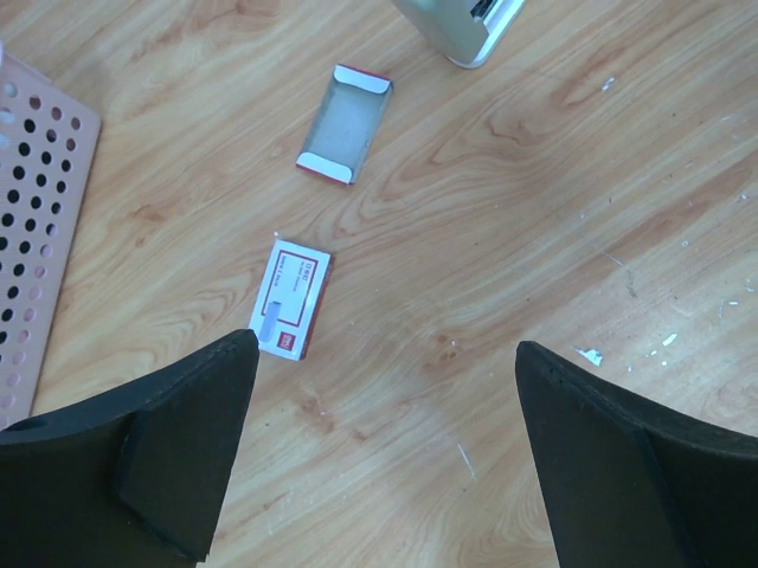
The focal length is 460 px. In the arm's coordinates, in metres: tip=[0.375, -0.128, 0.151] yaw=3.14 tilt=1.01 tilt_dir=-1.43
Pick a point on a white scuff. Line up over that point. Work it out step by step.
White scuff: pixel (593, 355)
Going straight down, the gripper lands at: (435, 347)
Error right in the image ≈ 0.090 m
Error up in the image ≈ -0.003 m
Image right, in the arm's axes = (cos(yaw), sin(yaw)) = (cos(3.14), sin(3.14)) = (-1.000, 0.002)
Image up, in the arm's axes = (-sin(yaw), cos(yaw)) = (-0.002, -1.000)
Move = error right · image right + error up · image up = 0.090 · (-1.000, 0.002) + (-0.003) · (-0.002, -1.000) = (-0.090, 0.003) m
Target = tip + move = (0.375, -0.128) + (-0.090, 0.003) = (0.285, -0.125) m
Length of the move = √((-0.090)² + 0.003²) = 0.090 m
Lined up before moving (within 0.02 m)? 0.090 ≥ 0.02, so no
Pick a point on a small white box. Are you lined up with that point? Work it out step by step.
Small white box: pixel (296, 275)
Going straight down, the gripper lands at: (435, 347)
Error right in the image ≈ -0.083 m
Error up in the image ≈ 0.042 m
Image right, in the arm's axes = (cos(yaw), sin(yaw)) = (cos(3.14), sin(3.14)) = (-1.000, 0.002)
Image up, in the arm's axes = (-sin(yaw), cos(yaw)) = (-0.002, -1.000)
Move = error right · image right + error up · image up = -0.083 · (-1.000, 0.002) + 0.042 · (-0.002, -1.000) = (0.083, -0.042) m
Target = tip + move = (0.375, -0.128) + (0.083, -0.042) = (0.458, -0.170) m
Length of the move = √(0.083² + (-0.042)²) = 0.093 m
Lined up (within 0.02 m)? 0.093 ≥ 0.02, so no
